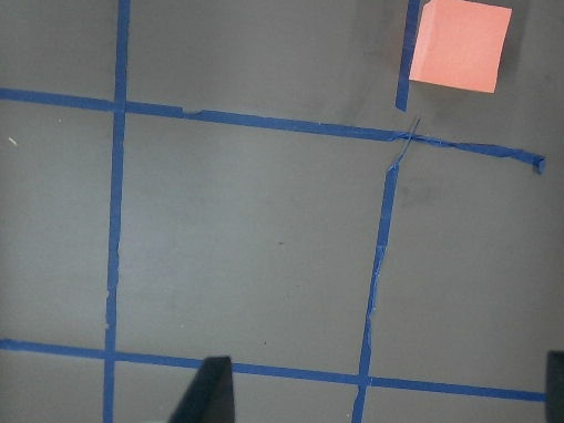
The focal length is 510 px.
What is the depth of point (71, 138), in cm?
45.1
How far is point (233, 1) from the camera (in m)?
0.431
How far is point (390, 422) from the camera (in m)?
0.507
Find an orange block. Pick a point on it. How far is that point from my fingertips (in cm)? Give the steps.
Where the fingertips would meet: pixel (386, 366), depth ≈ 16.0 cm
Orange block: pixel (462, 32), depth ≈ 38.1 cm
Forward = object depth - fingertip depth = 38.1 - 16.0 = 22.1 cm
Right of the fingertips ≈ 7.3 cm
Down from the fingertips ≈ -16.8 cm
Distance = √(forward² + right² + down²) = √(22.1² + 7.3² + (-16.8)²) = 28.7 cm
